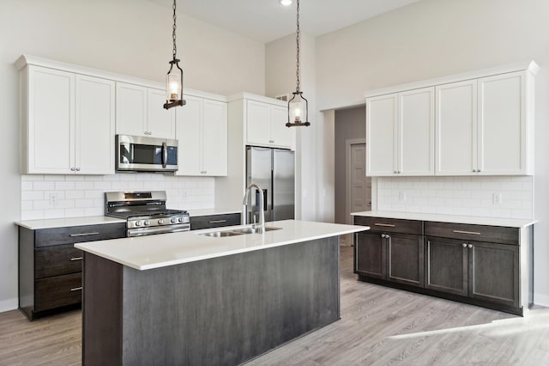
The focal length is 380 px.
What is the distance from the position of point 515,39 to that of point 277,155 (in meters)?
3.12

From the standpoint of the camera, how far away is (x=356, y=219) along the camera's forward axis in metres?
4.87

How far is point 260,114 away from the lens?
17.6 feet

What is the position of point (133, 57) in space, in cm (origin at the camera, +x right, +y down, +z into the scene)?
(-177, -158, 478)

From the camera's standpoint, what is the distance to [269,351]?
2887 mm

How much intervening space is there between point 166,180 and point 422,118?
3.32m

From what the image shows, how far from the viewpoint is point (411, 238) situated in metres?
4.32

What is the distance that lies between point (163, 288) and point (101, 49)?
11.1ft

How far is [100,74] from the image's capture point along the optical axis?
4.10m

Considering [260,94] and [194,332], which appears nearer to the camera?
[194,332]

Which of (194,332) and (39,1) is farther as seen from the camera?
(39,1)

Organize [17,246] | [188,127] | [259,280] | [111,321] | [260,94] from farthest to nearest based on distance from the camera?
[260,94]
[188,127]
[17,246]
[259,280]
[111,321]

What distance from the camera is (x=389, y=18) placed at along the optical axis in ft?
17.1

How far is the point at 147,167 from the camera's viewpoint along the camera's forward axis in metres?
4.49

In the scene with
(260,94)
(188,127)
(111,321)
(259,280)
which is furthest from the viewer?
(260,94)

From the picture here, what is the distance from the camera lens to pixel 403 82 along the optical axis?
5051 mm

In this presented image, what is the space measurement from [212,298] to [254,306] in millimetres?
393

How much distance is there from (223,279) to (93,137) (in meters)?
2.43

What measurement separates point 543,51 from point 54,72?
499 centimetres

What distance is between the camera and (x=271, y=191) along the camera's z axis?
17.5 ft

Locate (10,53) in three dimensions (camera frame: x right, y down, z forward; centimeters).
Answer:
(-265, -130, 383)

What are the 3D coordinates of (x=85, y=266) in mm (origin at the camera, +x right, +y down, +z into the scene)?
(-1235, 546, 2486)

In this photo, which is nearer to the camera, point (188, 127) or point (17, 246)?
point (17, 246)
